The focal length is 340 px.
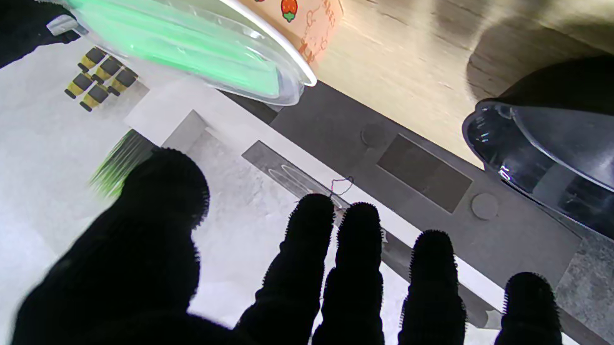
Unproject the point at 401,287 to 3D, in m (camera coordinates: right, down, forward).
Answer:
(0.131, 0.159, 0.470)

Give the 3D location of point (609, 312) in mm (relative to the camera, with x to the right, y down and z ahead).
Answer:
(399, 185, 438)

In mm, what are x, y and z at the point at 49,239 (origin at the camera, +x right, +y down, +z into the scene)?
(-428, 111, 571)

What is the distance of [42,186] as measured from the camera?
588mm

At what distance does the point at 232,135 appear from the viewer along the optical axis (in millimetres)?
547

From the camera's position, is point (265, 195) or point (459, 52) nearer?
point (459, 52)

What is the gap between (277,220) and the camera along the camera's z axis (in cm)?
51.0

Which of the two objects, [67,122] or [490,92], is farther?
[67,122]

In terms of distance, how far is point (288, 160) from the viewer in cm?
52.9

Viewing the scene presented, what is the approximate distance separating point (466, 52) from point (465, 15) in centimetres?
3.2

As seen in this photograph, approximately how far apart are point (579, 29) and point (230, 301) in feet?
1.607

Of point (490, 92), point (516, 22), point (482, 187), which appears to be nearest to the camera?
point (516, 22)

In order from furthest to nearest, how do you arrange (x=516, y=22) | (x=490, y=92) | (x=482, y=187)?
1. (x=482, y=187)
2. (x=490, y=92)
3. (x=516, y=22)

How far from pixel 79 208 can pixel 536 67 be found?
2.125 ft

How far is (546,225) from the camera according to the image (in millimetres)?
455

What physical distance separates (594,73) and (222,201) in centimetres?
48.0

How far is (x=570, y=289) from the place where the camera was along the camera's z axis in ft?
1.465

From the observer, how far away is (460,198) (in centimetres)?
47.4

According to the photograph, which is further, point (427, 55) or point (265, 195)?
point (265, 195)

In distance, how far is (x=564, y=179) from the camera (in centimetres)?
24.1

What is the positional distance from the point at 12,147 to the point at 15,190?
0.079 meters

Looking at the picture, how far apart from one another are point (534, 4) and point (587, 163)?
0.446ft

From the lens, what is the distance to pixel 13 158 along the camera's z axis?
1.981 ft
